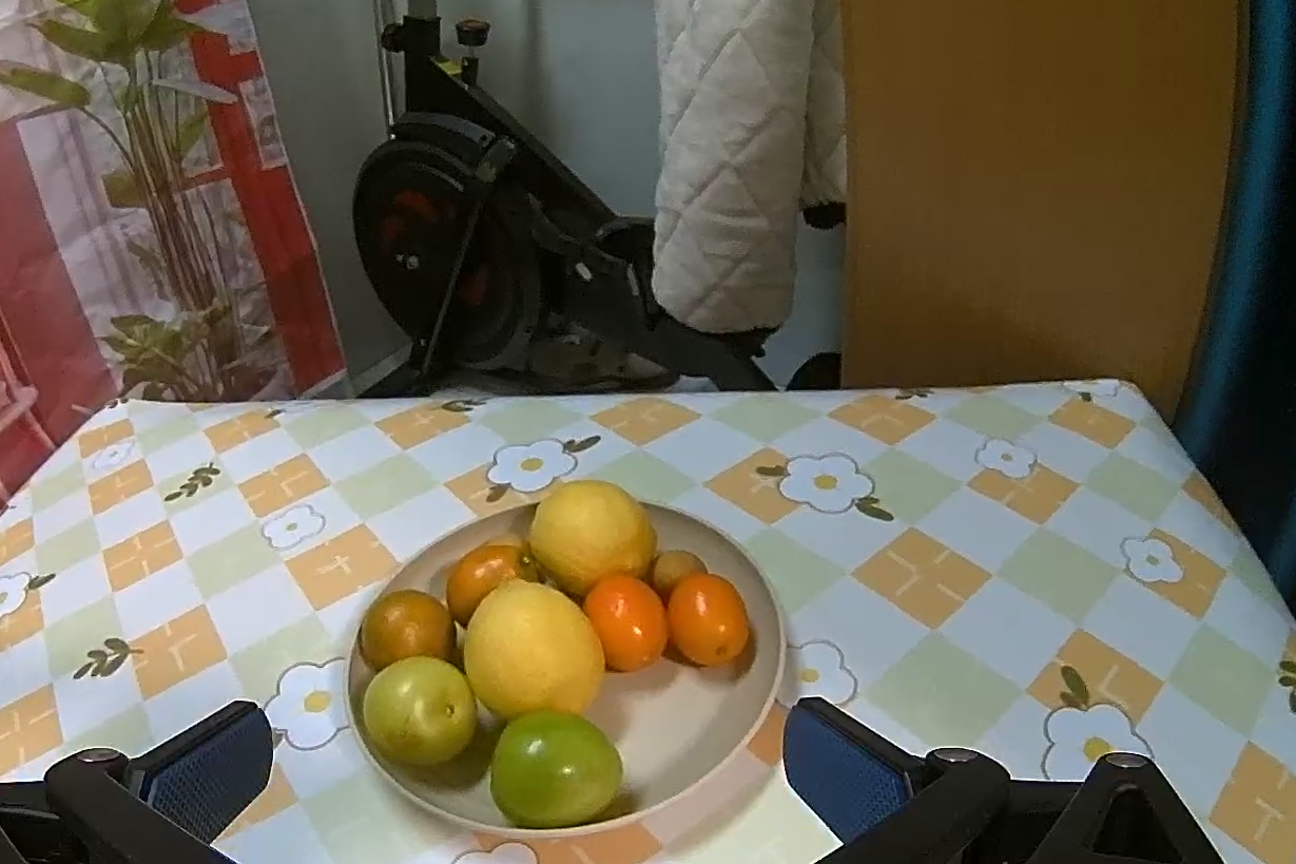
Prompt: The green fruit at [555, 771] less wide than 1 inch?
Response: No

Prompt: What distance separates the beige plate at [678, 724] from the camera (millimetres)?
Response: 322 millimetres

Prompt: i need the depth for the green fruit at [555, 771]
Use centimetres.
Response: 27.2 centimetres

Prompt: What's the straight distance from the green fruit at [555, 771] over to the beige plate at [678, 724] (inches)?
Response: 2.9 inches

